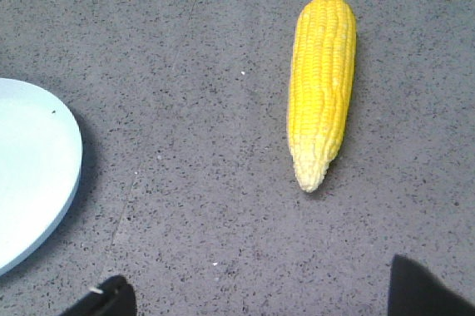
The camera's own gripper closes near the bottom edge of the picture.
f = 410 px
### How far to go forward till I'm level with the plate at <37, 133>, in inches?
8.7 in

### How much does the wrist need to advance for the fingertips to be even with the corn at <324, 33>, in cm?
25.1 cm

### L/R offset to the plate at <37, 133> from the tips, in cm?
left: 17.8 cm

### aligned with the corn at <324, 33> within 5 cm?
no

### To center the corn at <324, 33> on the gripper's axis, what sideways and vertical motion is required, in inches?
right: 1.9 in, up: 2.8 in

